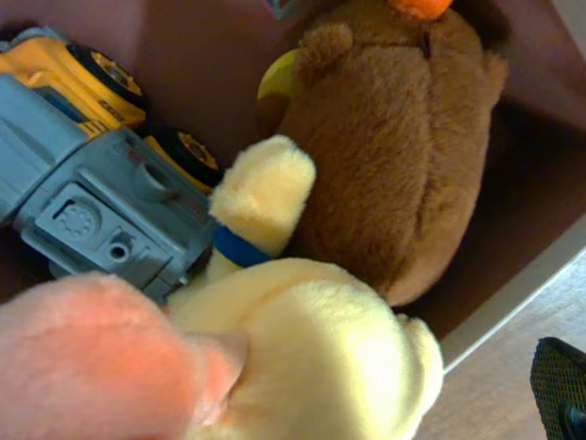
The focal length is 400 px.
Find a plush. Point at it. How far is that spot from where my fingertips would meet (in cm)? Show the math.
Where the fingertips would meet: at (347, 361), depth ≈ 9.5 cm
Plush: at (401, 77), depth ≈ 11.5 cm
Ahead = object depth - fingertip depth = 11.5 - 9.5 = 2.0 cm
Right of the fingertips ≈ 1.5 cm
Down from the fingertips ≈ -7.5 cm
Straight-line distance = √(ahead² + right² + down²) = √(2.0² + 1.5² + (-7.5)²) = 7.9 cm
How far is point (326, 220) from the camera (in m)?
0.12
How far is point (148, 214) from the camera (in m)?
0.13
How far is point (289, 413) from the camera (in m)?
0.08
